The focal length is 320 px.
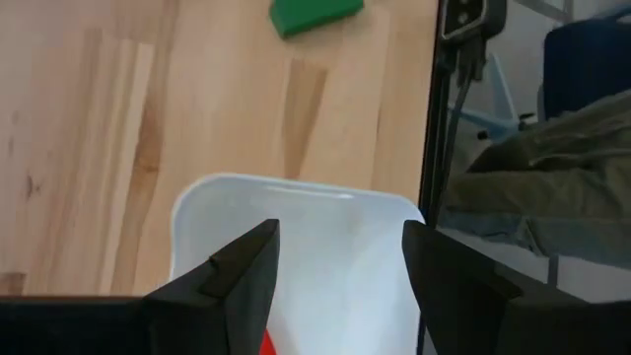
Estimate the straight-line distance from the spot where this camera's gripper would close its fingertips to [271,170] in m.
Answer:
0.140

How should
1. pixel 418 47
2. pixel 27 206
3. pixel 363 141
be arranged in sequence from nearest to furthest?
pixel 27 206 < pixel 363 141 < pixel 418 47

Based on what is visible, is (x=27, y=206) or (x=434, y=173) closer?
(x=27, y=206)

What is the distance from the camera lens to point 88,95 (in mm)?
199

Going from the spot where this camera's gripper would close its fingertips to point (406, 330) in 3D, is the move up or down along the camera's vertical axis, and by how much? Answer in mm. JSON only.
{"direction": "down", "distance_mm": 88}

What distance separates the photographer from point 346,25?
265 millimetres

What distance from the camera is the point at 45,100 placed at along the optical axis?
0.191 metres

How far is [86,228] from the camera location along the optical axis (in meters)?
0.197

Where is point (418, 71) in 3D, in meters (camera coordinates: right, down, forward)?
(0.092, -0.099, 0.290)

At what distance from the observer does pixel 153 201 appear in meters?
0.211

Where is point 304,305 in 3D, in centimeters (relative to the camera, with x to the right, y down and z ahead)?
(-1.0, 9.5, 24.3)

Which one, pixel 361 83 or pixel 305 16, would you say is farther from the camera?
pixel 361 83

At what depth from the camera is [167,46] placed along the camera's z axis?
21.6cm

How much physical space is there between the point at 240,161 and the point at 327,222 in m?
0.083

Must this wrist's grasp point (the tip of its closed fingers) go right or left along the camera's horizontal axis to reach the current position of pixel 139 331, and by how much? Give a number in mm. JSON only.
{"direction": "left", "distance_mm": 30}

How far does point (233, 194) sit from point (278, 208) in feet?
0.115

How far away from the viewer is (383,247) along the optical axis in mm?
256

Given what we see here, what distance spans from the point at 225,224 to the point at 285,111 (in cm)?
9.5

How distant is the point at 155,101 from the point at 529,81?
157.4 centimetres

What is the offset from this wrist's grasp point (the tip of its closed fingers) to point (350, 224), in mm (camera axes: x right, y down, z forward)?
(17, 17, 151)

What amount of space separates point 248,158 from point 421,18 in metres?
0.206

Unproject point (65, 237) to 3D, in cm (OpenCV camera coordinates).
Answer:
(-15.4, 3.5, 19.3)

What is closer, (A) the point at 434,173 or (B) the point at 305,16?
(B) the point at 305,16

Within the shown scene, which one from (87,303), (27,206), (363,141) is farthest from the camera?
(363,141)

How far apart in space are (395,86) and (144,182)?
0.214 m

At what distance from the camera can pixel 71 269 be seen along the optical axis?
194 mm

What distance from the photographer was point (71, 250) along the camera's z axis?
19.4cm
